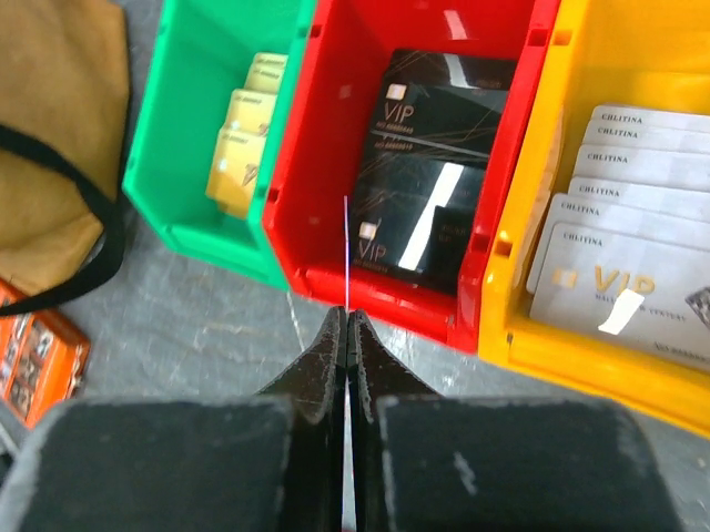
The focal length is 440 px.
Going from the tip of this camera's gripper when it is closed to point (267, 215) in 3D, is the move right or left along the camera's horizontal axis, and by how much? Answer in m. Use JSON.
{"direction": "left", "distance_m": 0.043}

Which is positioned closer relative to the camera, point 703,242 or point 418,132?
point 703,242

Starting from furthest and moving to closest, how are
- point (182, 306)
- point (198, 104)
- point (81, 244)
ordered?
point (81, 244)
point (182, 306)
point (198, 104)

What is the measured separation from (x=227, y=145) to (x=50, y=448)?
1.055ft

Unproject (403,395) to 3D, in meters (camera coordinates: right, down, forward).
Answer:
(0.009, 0.022, 0.076)

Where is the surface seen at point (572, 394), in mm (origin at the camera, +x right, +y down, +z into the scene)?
(120, 69, 235)

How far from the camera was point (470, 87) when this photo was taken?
25.2 centimetres

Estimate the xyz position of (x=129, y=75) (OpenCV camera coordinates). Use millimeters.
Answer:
(-216, -185, 415)

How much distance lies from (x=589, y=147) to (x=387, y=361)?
0.19 m

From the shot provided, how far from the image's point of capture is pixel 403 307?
234 mm

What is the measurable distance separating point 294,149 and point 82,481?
0.21 meters

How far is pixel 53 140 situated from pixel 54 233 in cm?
9.6

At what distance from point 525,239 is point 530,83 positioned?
0.06 m

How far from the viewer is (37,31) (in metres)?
0.35

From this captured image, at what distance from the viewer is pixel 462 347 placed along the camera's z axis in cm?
22.7

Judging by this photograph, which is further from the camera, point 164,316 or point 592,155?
point 164,316

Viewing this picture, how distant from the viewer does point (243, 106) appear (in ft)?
1.06

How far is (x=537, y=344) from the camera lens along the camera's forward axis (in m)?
0.20

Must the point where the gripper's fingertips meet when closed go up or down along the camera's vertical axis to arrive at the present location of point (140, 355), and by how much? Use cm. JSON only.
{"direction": "down", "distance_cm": 6.1}

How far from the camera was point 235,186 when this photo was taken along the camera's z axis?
1.065 feet

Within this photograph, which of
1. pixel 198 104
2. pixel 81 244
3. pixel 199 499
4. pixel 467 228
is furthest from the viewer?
pixel 81 244

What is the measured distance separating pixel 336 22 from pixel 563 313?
19.3cm

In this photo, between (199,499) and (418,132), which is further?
(418,132)

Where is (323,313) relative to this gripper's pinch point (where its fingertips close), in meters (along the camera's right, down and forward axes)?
(-0.019, 0.014, 0.158)

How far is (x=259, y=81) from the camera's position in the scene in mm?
325

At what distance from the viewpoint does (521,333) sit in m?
0.21

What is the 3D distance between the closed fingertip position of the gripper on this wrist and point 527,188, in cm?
9.3
